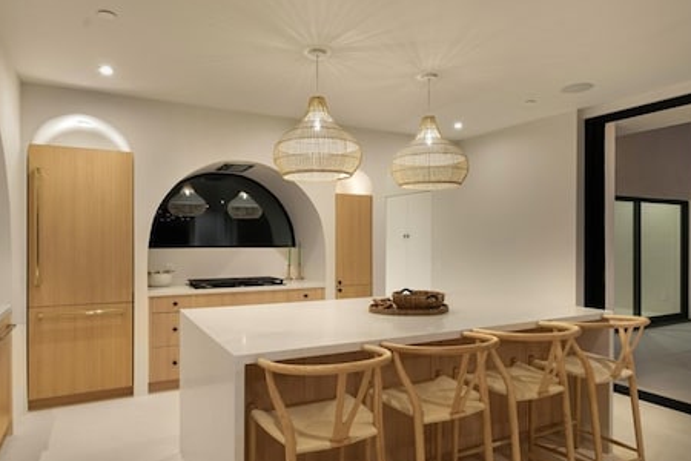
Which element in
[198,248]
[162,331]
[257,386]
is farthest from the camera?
[198,248]

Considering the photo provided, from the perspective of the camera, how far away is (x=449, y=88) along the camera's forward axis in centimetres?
406

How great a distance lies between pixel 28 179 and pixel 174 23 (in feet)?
6.43

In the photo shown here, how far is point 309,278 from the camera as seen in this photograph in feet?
18.2

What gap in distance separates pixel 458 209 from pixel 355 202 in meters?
1.48

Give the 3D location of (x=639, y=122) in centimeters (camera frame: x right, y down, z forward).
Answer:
(274, -101, 456)

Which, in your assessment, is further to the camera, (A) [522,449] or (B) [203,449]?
(A) [522,449]

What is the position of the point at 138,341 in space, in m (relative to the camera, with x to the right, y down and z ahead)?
(-1.85, 1.00, 4.16)

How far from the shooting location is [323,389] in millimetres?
2472

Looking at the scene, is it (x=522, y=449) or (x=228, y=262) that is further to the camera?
(x=228, y=262)

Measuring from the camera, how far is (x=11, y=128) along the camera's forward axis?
338 cm

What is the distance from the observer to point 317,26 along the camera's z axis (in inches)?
113

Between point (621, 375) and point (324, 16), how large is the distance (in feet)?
8.75

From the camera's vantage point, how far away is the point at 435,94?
4.24 meters

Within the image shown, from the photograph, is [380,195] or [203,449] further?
[380,195]

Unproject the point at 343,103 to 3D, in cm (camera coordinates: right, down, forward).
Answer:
(-3, -119, 451)

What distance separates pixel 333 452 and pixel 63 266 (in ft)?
9.02

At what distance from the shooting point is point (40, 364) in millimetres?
3744

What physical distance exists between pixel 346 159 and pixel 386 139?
9.42 ft

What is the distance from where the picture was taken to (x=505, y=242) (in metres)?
5.43

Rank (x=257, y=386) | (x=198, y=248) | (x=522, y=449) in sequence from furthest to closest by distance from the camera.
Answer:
(x=198, y=248) → (x=522, y=449) → (x=257, y=386)

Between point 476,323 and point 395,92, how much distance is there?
92.0 inches

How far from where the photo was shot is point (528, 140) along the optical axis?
519cm
